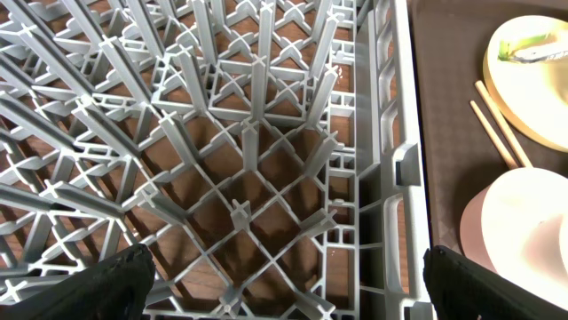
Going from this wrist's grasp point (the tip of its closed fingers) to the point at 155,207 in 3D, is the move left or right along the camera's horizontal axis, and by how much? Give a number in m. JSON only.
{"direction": "left", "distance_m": 0.076}

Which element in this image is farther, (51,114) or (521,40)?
(521,40)

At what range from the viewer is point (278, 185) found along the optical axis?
268 mm

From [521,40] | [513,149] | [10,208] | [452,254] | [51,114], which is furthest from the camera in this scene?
[521,40]

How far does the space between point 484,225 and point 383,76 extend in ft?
0.477

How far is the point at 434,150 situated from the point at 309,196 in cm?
14.4

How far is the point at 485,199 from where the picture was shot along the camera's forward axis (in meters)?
0.236

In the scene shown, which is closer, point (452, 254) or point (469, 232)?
point (452, 254)

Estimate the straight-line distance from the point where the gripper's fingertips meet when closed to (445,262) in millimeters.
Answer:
49

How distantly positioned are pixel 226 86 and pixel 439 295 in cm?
24.8

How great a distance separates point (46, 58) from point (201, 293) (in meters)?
0.218

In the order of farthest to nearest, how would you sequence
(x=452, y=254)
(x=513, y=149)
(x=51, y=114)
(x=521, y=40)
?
(x=521, y=40), (x=513, y=149), (x=51, y=114), (x=452, y=254)

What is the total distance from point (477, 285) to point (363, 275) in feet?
0.611

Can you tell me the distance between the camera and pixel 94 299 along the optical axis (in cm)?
7.1

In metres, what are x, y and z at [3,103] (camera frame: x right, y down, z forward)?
(-0.179, -0.036, 0.181)

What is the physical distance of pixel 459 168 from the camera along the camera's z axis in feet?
0.970

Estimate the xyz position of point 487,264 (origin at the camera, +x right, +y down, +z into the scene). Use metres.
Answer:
(0.159, 0.082, 0.225)

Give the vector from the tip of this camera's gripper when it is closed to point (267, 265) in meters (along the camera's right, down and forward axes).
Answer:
(-0.014, 0.051, 0.137)

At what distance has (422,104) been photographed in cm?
31.6

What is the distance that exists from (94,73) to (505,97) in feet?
1.407

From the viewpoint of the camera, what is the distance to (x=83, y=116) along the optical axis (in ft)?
0.604

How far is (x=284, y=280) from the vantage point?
24.2 centimetres

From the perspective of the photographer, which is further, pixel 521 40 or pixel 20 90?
pixel 521 40

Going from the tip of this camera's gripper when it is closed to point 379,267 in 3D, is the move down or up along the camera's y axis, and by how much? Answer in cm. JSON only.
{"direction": "down", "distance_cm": 4.6}

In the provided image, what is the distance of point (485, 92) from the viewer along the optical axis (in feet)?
1.074

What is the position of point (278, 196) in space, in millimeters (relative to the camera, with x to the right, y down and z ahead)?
(-7, 31, 246)

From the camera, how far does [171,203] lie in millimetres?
194
